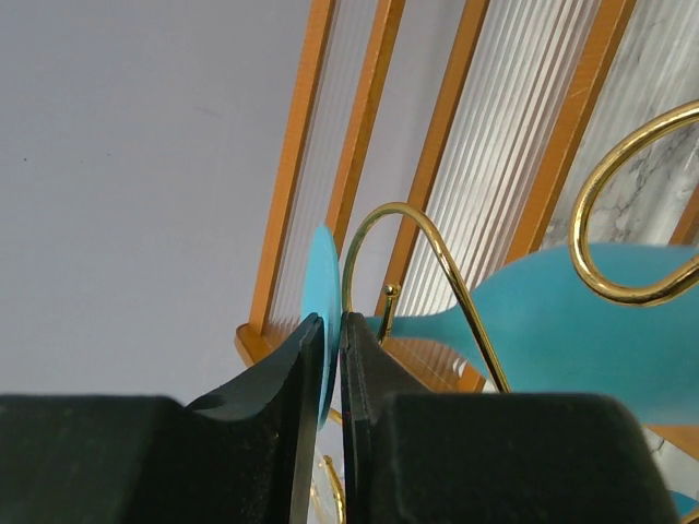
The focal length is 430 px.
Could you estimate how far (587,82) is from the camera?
27.1 centimetres

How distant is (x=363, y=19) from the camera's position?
0.289 m

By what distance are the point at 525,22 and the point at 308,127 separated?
334 mm

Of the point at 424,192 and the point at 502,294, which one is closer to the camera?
the point at 502,294

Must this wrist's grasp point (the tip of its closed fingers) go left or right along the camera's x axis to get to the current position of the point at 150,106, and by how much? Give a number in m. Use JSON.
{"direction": "left", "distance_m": 0.183}

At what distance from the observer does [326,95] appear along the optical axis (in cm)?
31.0

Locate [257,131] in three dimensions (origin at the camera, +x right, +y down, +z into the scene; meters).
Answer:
(-0.103, -0.145, 0.455)

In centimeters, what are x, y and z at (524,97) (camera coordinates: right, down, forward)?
(19.5, -19.4, 48.4)

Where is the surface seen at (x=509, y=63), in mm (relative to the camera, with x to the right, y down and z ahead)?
(182, -239, 497)

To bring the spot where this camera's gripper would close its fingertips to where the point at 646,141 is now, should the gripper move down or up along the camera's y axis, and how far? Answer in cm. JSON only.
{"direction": "up", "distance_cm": 4.4}

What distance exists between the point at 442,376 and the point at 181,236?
0.308 metres

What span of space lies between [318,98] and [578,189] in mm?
285

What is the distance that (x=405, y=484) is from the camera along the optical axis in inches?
1.19

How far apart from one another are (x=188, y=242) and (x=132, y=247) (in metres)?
0.056

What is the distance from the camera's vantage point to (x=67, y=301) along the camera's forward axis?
17.09 inches

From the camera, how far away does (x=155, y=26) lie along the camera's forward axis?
0.372 m

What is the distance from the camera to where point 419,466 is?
0.030m

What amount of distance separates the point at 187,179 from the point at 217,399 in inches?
16.20

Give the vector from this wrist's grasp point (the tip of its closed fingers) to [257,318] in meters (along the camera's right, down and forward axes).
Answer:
(-0.074, 0.024, 0.214)

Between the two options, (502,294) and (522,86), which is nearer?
(502,294)

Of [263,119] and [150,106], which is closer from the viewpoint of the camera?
[150,106]

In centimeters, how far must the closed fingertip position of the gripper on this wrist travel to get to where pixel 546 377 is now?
8.3

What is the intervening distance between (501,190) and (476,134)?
0.252 feet

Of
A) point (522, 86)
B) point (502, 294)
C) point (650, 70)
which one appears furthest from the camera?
point (522, 86)

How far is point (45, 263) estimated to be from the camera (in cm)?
40.9

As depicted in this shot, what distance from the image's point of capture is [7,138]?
1.169 feet

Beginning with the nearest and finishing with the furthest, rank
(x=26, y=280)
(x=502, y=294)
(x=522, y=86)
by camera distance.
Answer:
(x=502, y=294) < (x=26, y=280) < (x=522, y=86)
